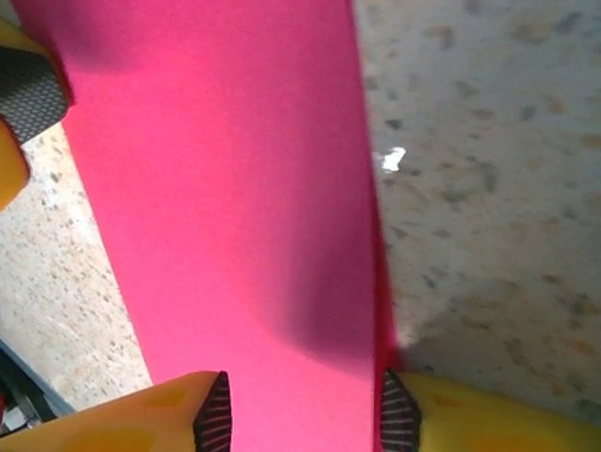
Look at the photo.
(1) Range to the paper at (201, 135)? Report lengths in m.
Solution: 0.10 m.
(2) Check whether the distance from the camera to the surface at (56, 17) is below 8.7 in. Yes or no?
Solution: Yes.
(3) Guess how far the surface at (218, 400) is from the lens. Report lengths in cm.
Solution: 8 cm.
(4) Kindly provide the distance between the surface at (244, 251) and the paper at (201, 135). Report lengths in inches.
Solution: 1 in.
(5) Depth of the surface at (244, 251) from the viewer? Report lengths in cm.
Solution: 11 cm.
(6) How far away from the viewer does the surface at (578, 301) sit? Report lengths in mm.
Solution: 63 mm.
